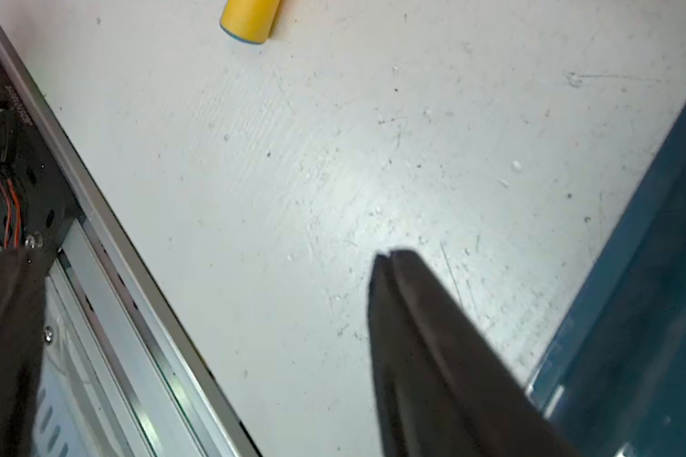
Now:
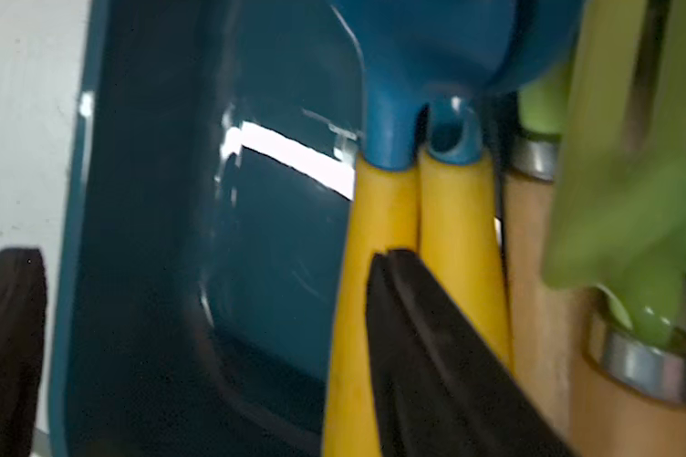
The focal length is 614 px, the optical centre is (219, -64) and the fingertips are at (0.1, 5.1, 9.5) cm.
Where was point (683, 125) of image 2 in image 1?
out of view
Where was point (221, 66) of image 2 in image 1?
[680, 317]
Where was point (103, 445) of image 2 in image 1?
out of view
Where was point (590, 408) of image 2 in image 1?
out of view
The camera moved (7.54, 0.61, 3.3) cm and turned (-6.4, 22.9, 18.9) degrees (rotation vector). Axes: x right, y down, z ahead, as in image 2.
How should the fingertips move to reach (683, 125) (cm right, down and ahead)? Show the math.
In image 1: out of view, so can't triangulate
Estimated depth ≈ 13.7 cm
Right of the camera ≈ 10.4 cm
Down from the camera ≈ 3.9 cm
Offset = (right, down, depth) - fingertips = (10.4, 3.9, 13.7) - (0.1, 5.1, 9.5) = (10.3, -1.2, 4.2) cm
Between the fingers? no
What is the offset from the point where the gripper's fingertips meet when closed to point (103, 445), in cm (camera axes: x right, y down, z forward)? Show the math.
In image 1: out of view, so can't triangulate
Estimated depth ≈ 16.9 cm
Right of the camera ≈ -3.2 cm
Down from the camera ≈ 13.1 cm
Offset = (right, down, depth) - fingertips = (-3.2, 13.1, 16.9) - (0.1, 5.1, 9.5) = (-3.3, 8.0, 7.4) cm
Between the fingers? no
